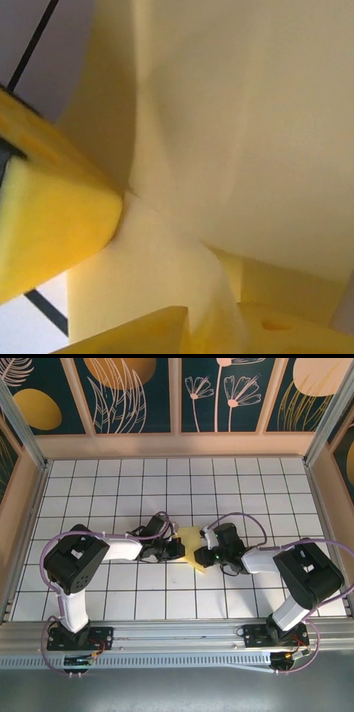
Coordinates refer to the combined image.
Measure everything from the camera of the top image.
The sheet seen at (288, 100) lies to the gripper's right.
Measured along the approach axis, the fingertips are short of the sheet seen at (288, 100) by 3.3 cm.
